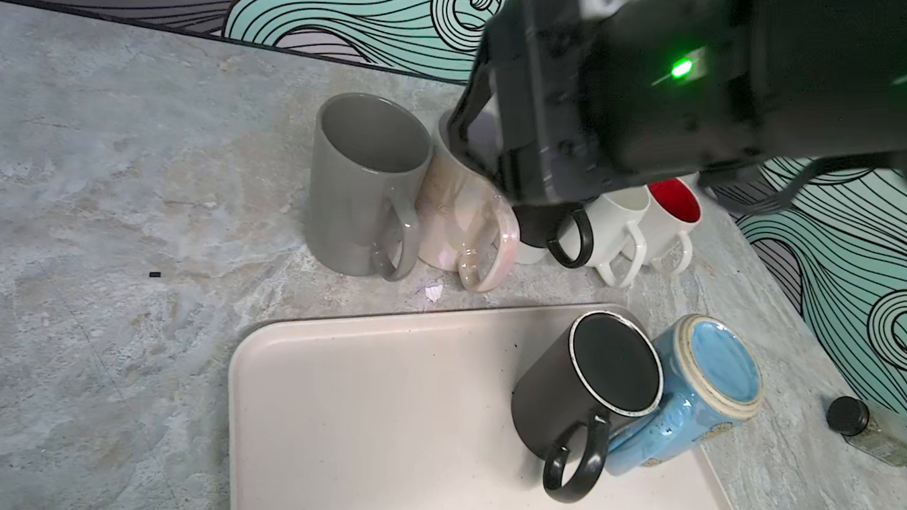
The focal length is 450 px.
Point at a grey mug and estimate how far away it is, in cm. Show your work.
Position in the image: (347, 177)
Edge pixels: (309, 177), (417, 193)
Span in pixels = sqrt((417 - 309)**2 + (193 - 177)**2) = 109 px
Actual span ~ 8.1 cm
Distance from the camera = focal length * actual span / span in pixels = 450 * 8.1 / 109 = 33.4 cm
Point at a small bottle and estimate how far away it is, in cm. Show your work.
Position in the image: (870, 425)
Edge pixels: (866, 452), (887, 409)
Span in pixels = sqrt((887 - 866)**2 + (452 - 409)**2) = 48 px
Actual span ~ 5.5 cm
Distance from the camera = focal length * actual span / span in pixels = 450 * 5.5 / 48 = 51.6 cm
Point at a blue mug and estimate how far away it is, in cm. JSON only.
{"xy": [709, 367], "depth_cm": 33.5}
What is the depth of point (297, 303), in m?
0.352
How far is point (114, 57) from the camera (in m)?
0.405
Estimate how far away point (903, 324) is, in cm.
63.4
